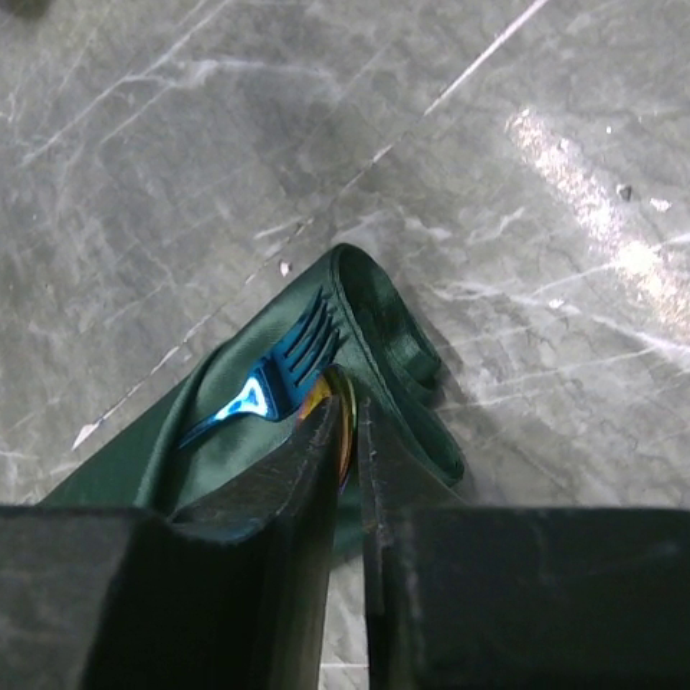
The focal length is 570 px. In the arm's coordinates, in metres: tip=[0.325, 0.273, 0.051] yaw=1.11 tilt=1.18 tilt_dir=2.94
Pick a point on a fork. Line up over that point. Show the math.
Fork: pixel (273, 377)
Where the gripper would land: (346, 412)
Offset right in the picture ~ -0.042 m
Offset up in the picture ~ 0.016 m
Picture right, in the arm's axes = (cos(yaw), sin(yaw)) = (cos(1.11), sin(1.11)) = (0.445, 0.896)
Picture up, in the arm's axes = (-sin(yaw), cos(yaw)) = (-0.896, 0.445)
Move = offset right * picture right + offset up * picture up = -0.042 * (0.445, 0.896) + 0.016 * (-0.896, 0.445) = (-0.033, -0.031) m
Target = tip + move = (0.325, 0.273) + (-0.033, -0.031) = (0.292, 0.242) m
Length of the move = sqrt((-0.033)**2 + (-0.031)**2) = 0.045 m
Lined up before the move (within 0.02 m)? 0.045 >= 0.02, so no
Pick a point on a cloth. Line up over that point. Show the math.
Cloth: pixel (393, 360)
Where the gripper would land: (346, 412)
Offset right in the picture ~ 0.003 m
Offset up in the picture ~ 0.017 m
Picture right, in the arm's axes = (cos(yaw), sin(yaw)) = (cos(1.11), sin(1.11)) = (0.445, 0.896)
Picture up, in the arm's axes = (-sin(yaw), cos(yaw)) = (-0.896, 0.445)
Move = offset right * picture right + offset up * picture up = 0.003 * (0.445, 0.896) + 0.017 * (-0.896, 0.445) = (-0.014, 0.010) m
Target = tip + move = (0.325, 0.273) + (-0.014, 0.010) = (0.311, 0.283) m
Length of the move = sqrt((-0.014)**2 + 0.010**2) = 0.017 m
Lined up before the move (within 0.02 m)? 0.017 < 0.02, so yes
